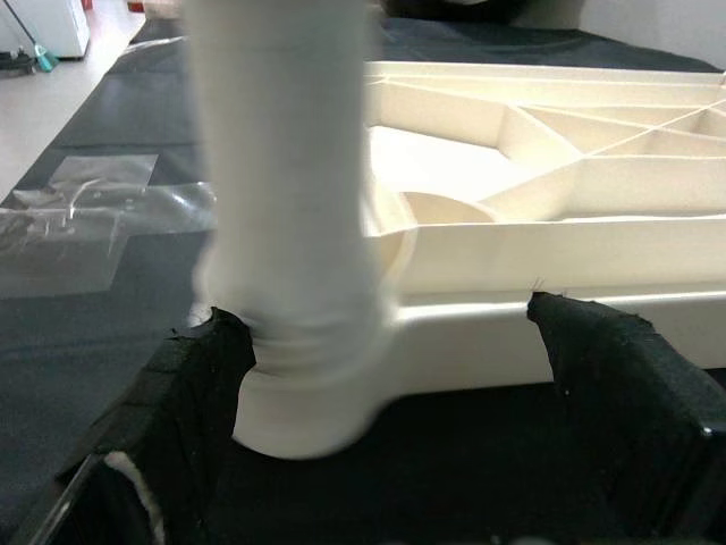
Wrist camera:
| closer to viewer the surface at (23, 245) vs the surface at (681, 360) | The surface at (681, 360). |
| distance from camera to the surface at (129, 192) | 282 millimetres. |
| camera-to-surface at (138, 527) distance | 61 millimetres. |
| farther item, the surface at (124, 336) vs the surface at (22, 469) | The surface at (124, 336). |
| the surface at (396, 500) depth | 145 millimetres. |
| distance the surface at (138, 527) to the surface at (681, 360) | 82 millimetres. |
